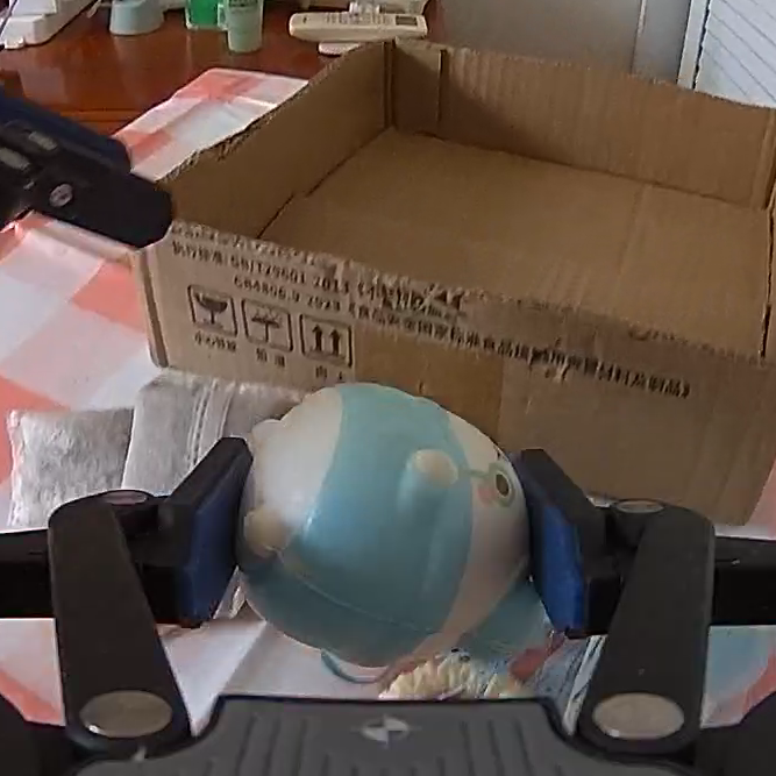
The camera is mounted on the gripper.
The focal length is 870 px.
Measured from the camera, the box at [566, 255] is 43 cm away.
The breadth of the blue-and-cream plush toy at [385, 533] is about 4 cm.
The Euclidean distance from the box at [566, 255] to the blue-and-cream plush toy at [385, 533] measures 33 cm.
